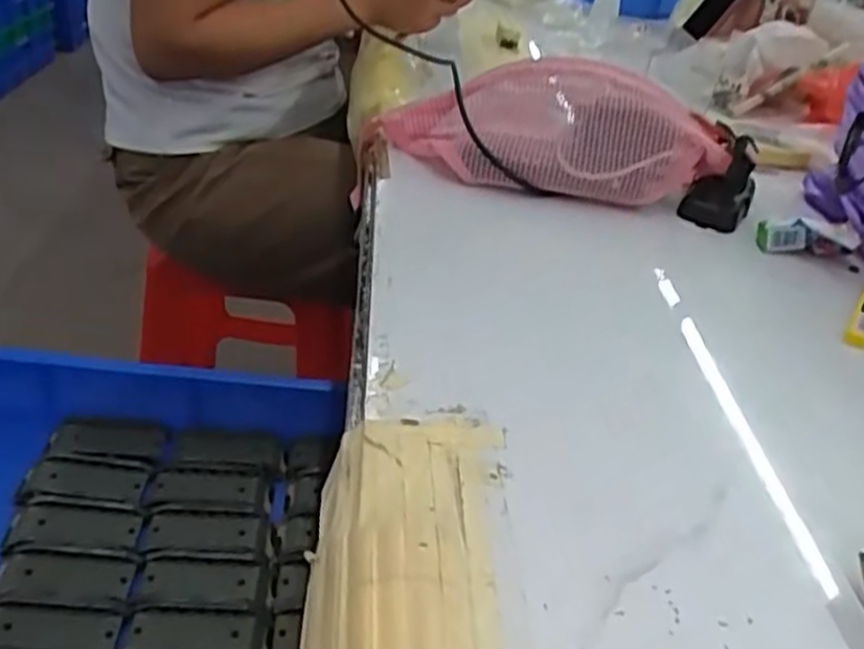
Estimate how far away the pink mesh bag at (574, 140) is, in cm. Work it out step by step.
Edges: (378, 117), (729, 165)
Real size ≈ 30.7 cm
Size in pixels = √((729 - 378)² + (165 - 117)²) = 354 px
Focal length ≈ 800 px
Distance from the camera = focal length × real size / size in pixels = 800 × 30.7 / 354 = 69.4 cm
